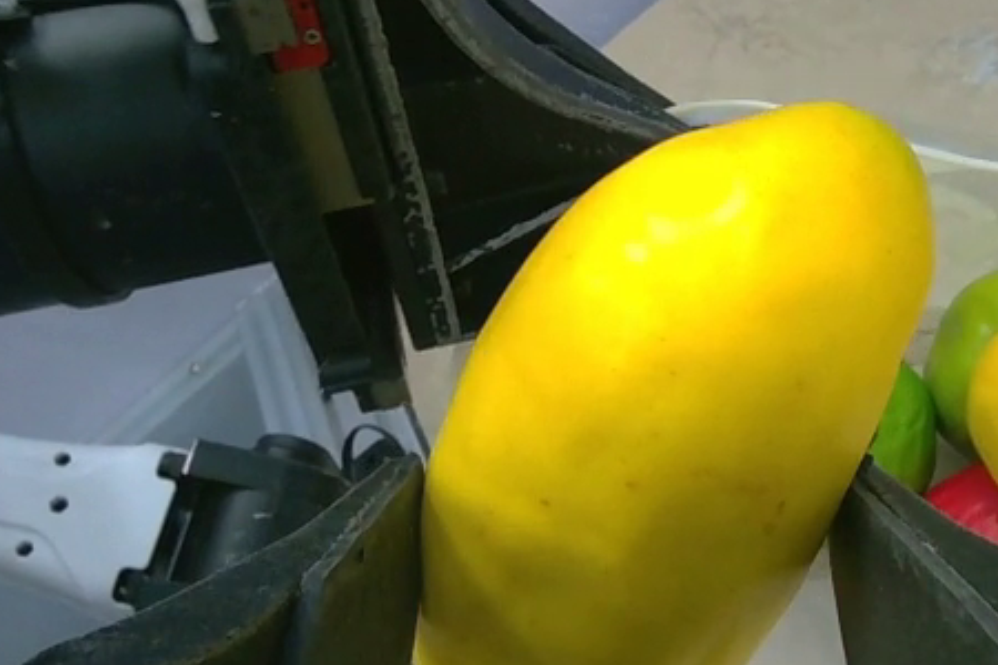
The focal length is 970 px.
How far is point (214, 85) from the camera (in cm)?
13.5
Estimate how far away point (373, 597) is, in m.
0.105
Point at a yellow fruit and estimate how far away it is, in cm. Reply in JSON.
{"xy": [675, 389], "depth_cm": 11.0}
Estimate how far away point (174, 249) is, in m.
0.165
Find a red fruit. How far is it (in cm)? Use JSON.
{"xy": [968, 495], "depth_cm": 31.5}
